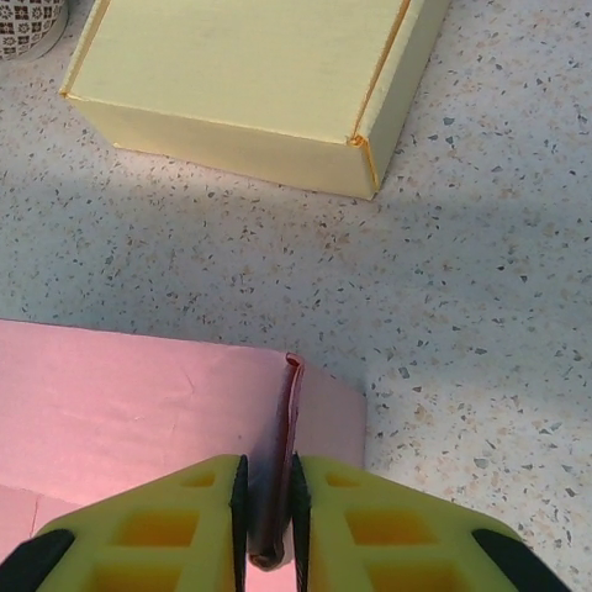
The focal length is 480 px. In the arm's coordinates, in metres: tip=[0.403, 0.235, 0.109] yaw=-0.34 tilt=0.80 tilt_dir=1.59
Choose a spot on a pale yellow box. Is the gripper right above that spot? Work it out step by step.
Pale yellow box: at (279, 91)
Spot straight below the gripper: (270, 480)
Error right in the image: about -0.014 m
Error up in the image: about 0.133 m
Image right, in the arm's axes = (cos(yaw), sin(yaw)) = (cos(-0.34), sin(-0.34)) = (0.943, -0.333)
Image up, in the arm's axes = (-sin(yaw), cos(yaw)) = (0.333, 0.943)
Move = error right * image right + error up * image up = -0.014 * (0.943, -0.333) + 0.133 * (0.333, 0.943) = (0.031, 0.130) m
New position = tip + move = (0.403, 0.235) + (0.031, 0.130) = (0.434, 0.365) m
Distance to move = sqrt(0.031^2 + 0.130^2) = 0.134 m
Lined up (within 0.02 m)? 0.134 >= 0.02, so no
